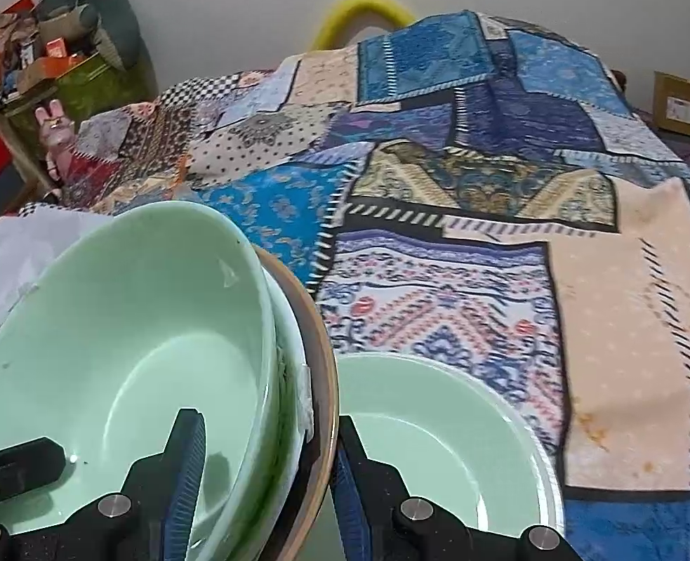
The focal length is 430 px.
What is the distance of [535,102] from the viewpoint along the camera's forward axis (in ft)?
1.76

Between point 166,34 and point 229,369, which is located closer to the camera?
point 229,369

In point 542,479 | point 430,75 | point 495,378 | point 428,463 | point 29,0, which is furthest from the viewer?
point 29,0

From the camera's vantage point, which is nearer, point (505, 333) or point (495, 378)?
point (495, 378)

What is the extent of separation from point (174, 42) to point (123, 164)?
3.124 ft

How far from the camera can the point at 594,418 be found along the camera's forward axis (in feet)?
0.69

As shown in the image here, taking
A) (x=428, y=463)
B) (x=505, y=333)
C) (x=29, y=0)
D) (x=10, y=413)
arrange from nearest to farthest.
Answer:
(x=10, y=413) < (x=428, y=463) < (x=505, y=333) < (x=29, y=0)

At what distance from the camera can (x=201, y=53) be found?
1537mm

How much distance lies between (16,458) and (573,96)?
744 millimetres

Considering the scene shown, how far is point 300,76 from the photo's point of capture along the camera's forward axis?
0.82 m

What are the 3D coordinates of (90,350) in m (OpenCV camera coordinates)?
(-0.103, 0.028, 0.154)

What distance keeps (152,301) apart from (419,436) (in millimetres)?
148

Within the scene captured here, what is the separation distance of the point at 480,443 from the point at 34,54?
1895mm

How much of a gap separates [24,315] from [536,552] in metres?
0.19

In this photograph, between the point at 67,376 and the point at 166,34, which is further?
the point at 166,34

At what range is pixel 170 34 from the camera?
57.95 inches

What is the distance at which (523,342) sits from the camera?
250mm

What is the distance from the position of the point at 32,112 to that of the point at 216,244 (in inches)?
66.83

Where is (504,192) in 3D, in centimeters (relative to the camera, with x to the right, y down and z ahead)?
(14.0, -7.7, 35.5)

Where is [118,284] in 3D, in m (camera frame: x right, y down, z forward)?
(-0.088, 0.000, 0.153)

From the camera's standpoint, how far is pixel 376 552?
6.7 cm

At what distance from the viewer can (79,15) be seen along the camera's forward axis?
122.2 cm

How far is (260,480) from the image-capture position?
84mm
